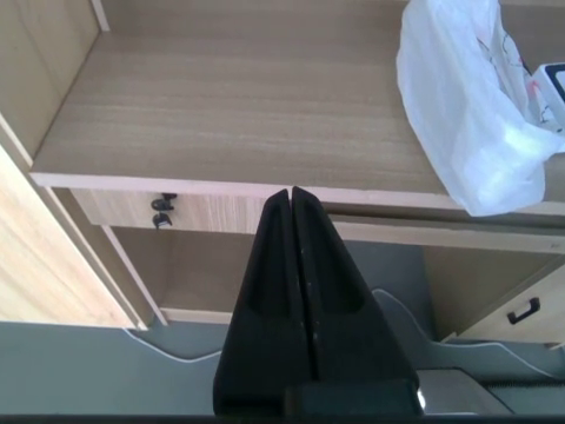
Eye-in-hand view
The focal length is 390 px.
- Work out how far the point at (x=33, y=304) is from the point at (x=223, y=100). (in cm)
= 65.3
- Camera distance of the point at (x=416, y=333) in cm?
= 108.2
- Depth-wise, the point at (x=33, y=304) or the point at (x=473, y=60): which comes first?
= point at (x=473, y=60)
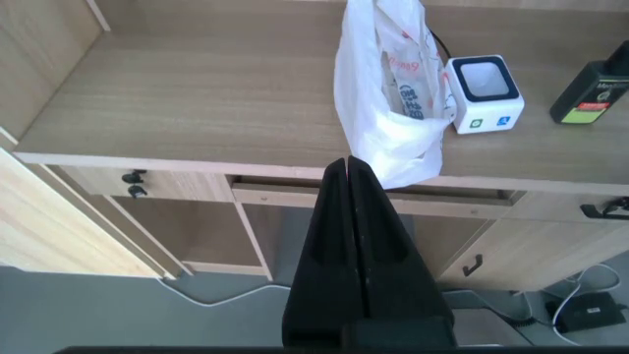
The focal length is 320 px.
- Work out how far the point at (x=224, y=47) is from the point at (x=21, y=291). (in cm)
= 109.5
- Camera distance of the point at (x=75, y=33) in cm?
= 58.6
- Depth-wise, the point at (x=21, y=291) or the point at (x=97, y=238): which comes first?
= point at (x=97, y=238)
